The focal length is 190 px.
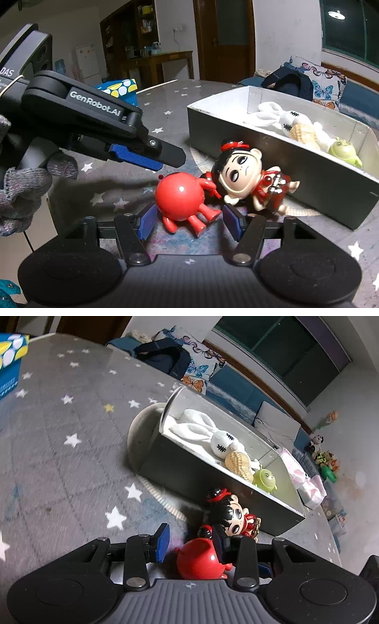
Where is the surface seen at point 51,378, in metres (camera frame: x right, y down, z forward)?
(-0.257, -0.178, 0.254)

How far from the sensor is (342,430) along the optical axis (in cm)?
194.0

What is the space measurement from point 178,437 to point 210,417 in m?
0.075

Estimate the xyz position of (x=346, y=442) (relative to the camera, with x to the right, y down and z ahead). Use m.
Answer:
(2.058, -0.411, 1.838)

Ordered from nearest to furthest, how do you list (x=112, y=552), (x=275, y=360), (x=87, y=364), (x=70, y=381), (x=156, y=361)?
(x=112, y=552) → (x=70, y=381) → (x=87, y=364) → (x=156, y=361) → (x=275, y=360)

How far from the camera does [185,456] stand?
20.7 cm

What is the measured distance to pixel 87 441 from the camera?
22.2 cm

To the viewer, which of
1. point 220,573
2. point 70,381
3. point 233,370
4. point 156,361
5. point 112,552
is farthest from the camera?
point 233,370

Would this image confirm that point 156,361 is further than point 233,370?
No

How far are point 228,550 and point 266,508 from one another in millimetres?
181

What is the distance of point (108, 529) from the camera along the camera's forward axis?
16.9 cm

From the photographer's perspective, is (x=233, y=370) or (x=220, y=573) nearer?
(x=220, y=573)

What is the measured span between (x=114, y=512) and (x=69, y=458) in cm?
8.7

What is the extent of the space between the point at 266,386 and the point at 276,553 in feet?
8.452

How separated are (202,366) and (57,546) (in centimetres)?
167.7

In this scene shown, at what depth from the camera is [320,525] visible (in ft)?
1.702

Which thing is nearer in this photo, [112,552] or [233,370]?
[112,552]

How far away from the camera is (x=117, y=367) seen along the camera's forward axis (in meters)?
0.415

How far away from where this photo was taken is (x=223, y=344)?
196.7 cm

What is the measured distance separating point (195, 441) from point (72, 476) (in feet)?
0.772

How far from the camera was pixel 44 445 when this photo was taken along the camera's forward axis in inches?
7.04

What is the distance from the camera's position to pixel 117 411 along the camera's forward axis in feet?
0.971

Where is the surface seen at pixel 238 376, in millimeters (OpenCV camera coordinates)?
(511, -991, 1766)
